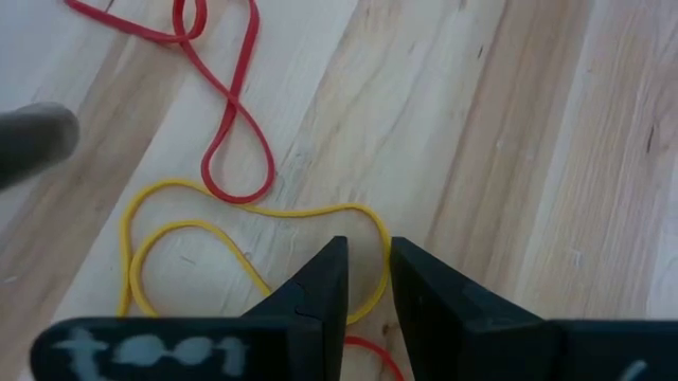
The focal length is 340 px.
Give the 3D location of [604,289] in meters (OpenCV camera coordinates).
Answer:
(0.089, 0.032, 0.115)

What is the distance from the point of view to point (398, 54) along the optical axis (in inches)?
4.99

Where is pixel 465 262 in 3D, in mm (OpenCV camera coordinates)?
(41, 23, 114)

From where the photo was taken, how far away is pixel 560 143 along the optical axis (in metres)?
0.124

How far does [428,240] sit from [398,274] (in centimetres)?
2.6

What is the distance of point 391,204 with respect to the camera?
0.116 metres

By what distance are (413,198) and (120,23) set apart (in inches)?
4.74

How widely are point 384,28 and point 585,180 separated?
3.62 inches

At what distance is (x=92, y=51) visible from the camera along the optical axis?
0.119 meters

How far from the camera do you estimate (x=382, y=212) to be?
0.115m

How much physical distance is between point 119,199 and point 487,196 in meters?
0.123

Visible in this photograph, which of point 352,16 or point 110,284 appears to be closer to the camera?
point 110,284

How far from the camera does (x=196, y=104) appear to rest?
11.8 centimetres

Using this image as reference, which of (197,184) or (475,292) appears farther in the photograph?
(197,184)

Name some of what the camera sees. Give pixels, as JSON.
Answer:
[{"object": "red band", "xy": [229, 126]}, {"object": "yellow rubber band", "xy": [193, 224]}]

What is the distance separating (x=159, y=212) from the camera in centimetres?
11.0

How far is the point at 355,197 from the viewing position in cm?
11.5
